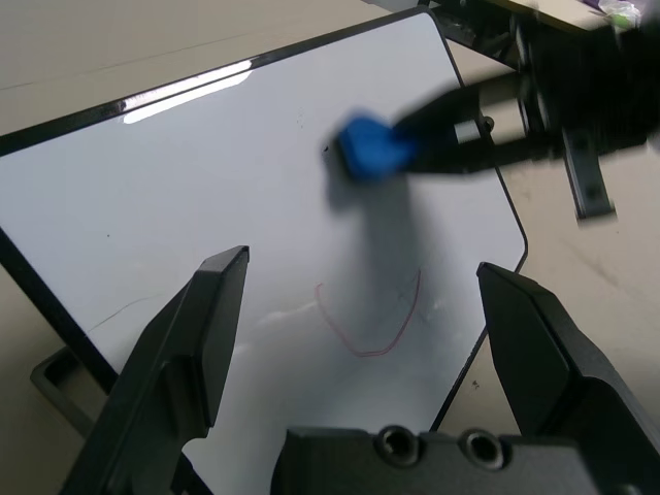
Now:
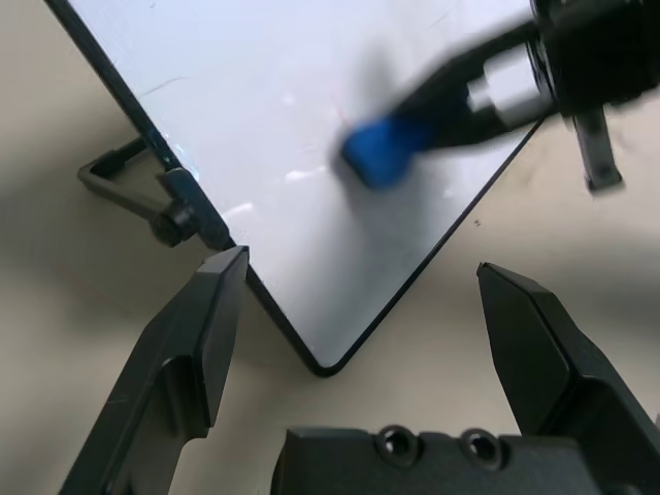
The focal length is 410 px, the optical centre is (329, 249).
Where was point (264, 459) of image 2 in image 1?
out of view
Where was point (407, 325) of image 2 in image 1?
out of view
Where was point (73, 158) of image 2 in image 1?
[30, 354]
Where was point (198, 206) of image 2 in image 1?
hidden
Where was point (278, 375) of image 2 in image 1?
out of view
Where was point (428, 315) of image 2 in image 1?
out of view
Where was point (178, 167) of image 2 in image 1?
hidden
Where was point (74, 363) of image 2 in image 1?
out of view
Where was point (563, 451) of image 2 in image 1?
on the gripper
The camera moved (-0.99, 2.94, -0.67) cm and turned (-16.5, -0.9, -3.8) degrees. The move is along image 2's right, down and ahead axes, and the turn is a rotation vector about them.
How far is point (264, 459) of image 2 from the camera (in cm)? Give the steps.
In image 1: out of view, so can't triangulate
Depth ≈ 17.7 cm
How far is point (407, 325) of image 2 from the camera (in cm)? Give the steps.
In image 1: out of view, so can't triangulate
Depth ≈ 21.8 cm
